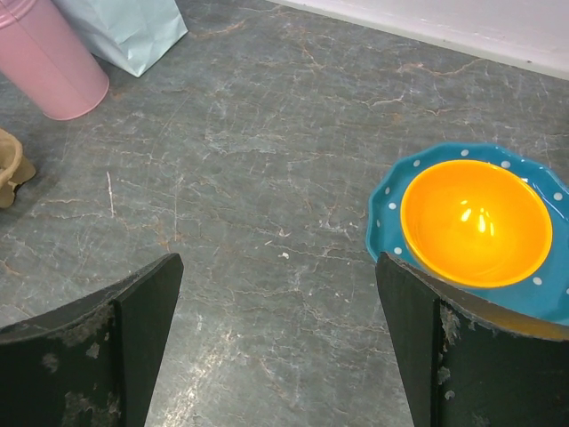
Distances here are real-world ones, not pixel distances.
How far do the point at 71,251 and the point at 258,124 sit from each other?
26.4 cm

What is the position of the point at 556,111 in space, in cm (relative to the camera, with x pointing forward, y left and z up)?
(38.8, -30.9, 11.6)

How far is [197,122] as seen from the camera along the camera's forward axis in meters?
0.454

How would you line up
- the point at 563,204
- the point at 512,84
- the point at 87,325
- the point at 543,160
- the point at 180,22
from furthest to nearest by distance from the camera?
1. the point at 180,22
2. the point at 512,84
3. the point at 543,160
4. the point at 563,204
5. the point at 87,325

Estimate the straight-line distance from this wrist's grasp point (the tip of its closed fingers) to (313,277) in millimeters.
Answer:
199

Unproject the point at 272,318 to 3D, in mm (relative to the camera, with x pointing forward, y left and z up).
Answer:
(328, 10, -98)

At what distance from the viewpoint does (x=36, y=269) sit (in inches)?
15.21

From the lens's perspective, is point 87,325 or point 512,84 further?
point 512,84

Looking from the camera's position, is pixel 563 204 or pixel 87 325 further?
pixel 563 204

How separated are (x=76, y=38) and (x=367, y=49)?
1.272 ft

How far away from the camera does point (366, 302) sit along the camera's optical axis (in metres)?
0.323

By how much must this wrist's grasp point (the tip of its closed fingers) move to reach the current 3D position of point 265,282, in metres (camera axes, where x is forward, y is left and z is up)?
(0.196, 0.015, -0.047)

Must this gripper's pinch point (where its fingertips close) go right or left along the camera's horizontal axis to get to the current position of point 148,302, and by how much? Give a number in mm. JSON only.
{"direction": "left", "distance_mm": 42}

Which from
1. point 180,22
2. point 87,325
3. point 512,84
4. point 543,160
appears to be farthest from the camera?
point 180,22

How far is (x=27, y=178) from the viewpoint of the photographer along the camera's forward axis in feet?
1.434

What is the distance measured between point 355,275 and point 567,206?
0.205m

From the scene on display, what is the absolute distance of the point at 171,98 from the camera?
0.481 metres

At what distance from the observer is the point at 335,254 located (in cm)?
34.8

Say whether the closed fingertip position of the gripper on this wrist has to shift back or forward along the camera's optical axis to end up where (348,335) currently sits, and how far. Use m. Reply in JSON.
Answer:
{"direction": "forward", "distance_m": 0.163}

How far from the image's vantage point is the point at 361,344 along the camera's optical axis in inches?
12.09

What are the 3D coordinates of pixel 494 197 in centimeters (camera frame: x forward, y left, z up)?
(29.5, -18.1, 1.5)

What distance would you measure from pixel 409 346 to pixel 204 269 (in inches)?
10.83

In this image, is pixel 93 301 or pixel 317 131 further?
pixel 317 131

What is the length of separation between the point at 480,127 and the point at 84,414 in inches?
17.27

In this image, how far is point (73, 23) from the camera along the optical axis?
46.2cm

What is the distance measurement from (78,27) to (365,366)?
54.4cm

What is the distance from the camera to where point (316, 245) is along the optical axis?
0.355 metres
